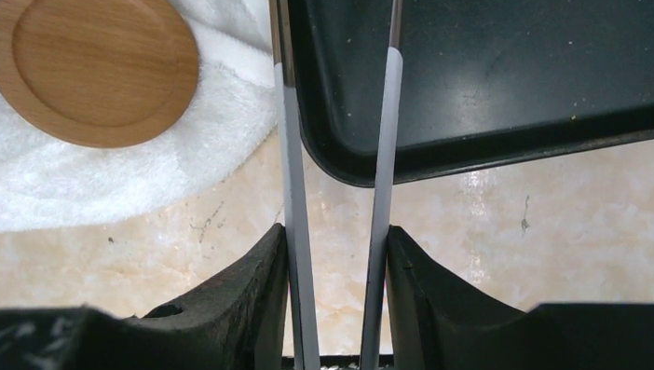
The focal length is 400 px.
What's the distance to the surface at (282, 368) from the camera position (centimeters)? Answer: The range from the camera to the surface at (282, 368) is 27.0 centimeters.
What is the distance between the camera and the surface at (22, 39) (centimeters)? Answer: The distance between the lens and the surface at (22, 39) is 19.3 centimeters.
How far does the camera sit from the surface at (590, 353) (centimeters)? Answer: The camera is separated from the surface at (590, 353) by 3.1 centimeters.
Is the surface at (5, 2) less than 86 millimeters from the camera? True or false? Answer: false
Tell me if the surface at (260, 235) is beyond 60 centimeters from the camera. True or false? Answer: false
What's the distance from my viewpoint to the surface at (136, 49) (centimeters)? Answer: The distance between the lens and the surface at (136, 49) is 21.1 centimeters.
